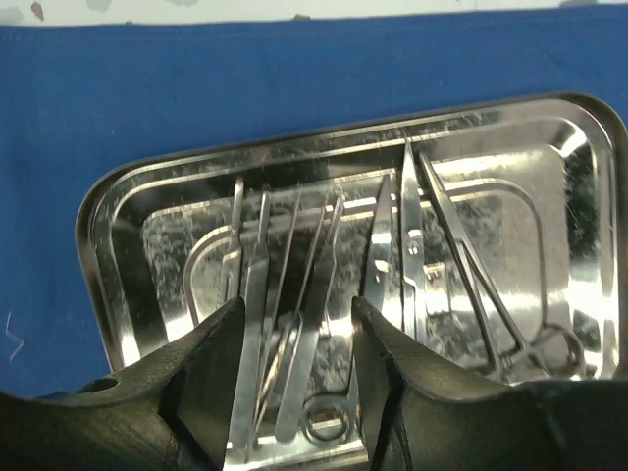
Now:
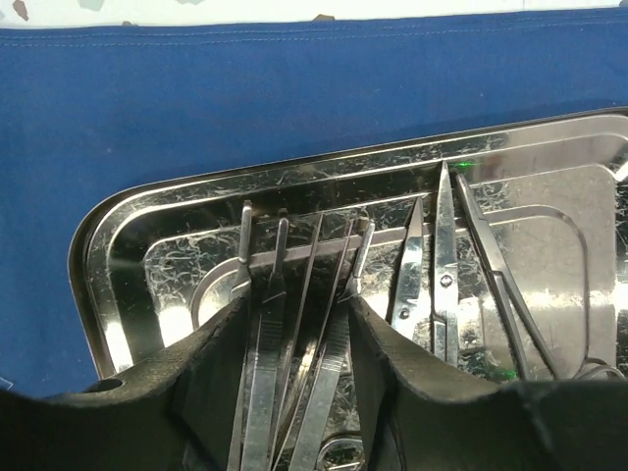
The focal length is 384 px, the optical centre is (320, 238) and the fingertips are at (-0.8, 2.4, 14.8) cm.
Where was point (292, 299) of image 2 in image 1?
[274, 265]
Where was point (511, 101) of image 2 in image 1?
[466, 88]
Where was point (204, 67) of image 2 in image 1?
[197, 59]
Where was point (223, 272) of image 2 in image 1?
[213, 240]
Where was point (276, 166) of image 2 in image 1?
[259, 145]
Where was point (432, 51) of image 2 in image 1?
[395, 46]
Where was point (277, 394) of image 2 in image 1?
[262, 354]
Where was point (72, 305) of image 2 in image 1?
[78, 271]
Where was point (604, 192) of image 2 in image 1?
[553, 170]
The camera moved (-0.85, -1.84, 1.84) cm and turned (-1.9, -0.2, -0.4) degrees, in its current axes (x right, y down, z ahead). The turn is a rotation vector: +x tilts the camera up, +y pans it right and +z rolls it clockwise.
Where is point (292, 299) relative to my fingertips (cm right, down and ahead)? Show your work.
Same point in image 1: (274, 265)
Lens distortion: small
Without the rotation = (274, 265) rotated by (1.9, 0.2, 0.4) degrees = (275, 252)
Shift in y = 252 − 299 = -47 px
Pixels from centre = 252 − 238 = 14 px
Depth = (focal length × move down − pixels from centre × move ahead) ÷ shift = (384 × (-1.84) − 14 × 1.84) ÷ (-47) = (-706.56 − 25.76) ÷ (-47) = -732.32 ÷ (-47) = 15.6 cm
Right of the camera = (x − centre x) × depth ÷ focal length = (292 − 320) × 15.6 ÷ 384 = -1.1 cm
Down from the camera = (y − centre y) × depth ÷ focal length = (299 − 238) × 15.6 ÷ 384 = 2.5 cm
Offset = (right, down, depth) − fingertips = (-1.1, 2.5, 15.6) − (-0.8, 2.4, 14.8) = (-0.3, 0.1, 0.8) cm
Between the fingers? maybe
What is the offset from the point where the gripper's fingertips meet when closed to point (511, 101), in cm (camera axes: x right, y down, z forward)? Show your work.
Same point in image 1: (466, 88)
Lens distortion: small
Without the rotation = (466, 88) rotated by (1.9, 0.2, 0.4) degrees = (471, 74)
Shift in x = 471 − 511 = -40 px
Pixels from centre = 471 − 320 = 151 px
Depth = (focal length × move right − pixels from centre × move ahead) ÷ shift = (384 × (-0.85) − 151 × 1.84) ÷ (-40) = (-326.4 − 277.84) ÷ (-40) = -604.24 ÷ (-40) = 15.1 cm
Right of the camera = (x − centre x) × depth ÷ focal length = (511 − 320) × 15.1 ÷ 384 = 7.5 cm
Down from the camera = (y − centre y) × depth ÷ focal length = (101 − 238) × 15.1 ÷ 384 = -5.4 cm
Offset = (right, down, depth) − fingertips = (7.5, -5.4, 15.1) − (-0.8, 2.4, 14.8) = (8.3, -7.8, 0.3) cm
Between the fingers? no
